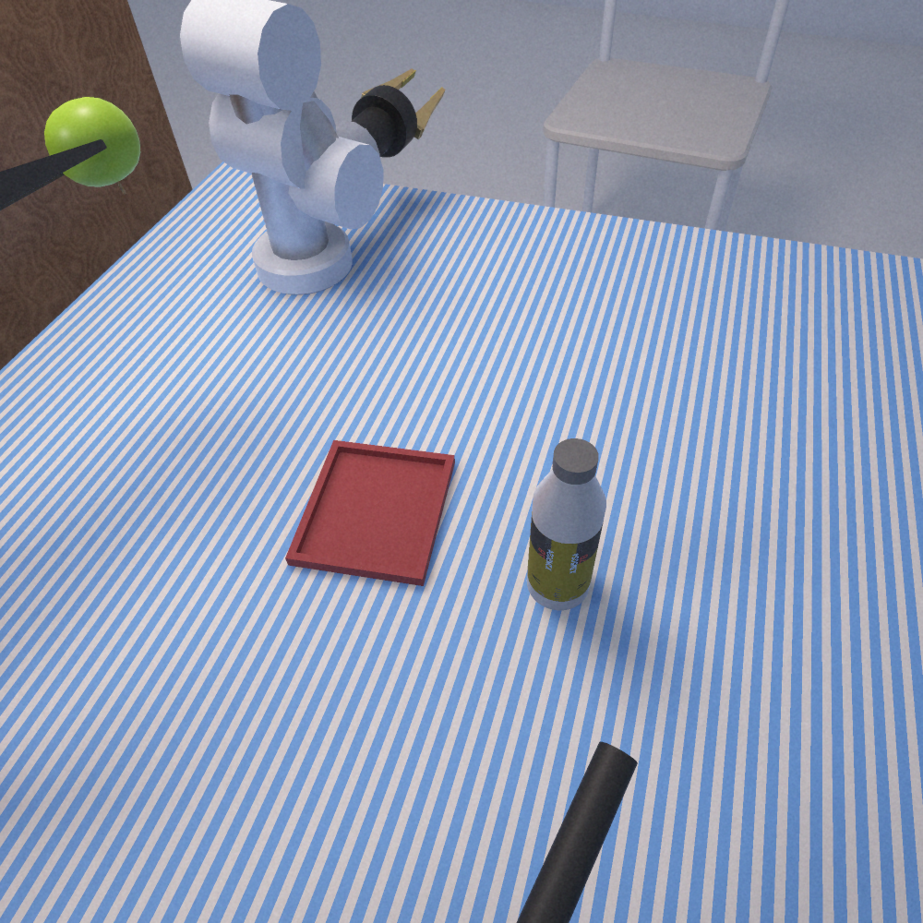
- depth to the spot at (498,815) (mm): 485
- the tray seen at (374,512) camera distance (mm): 649
- lens-to-bottle seen at (566,527) distance (mm): 494
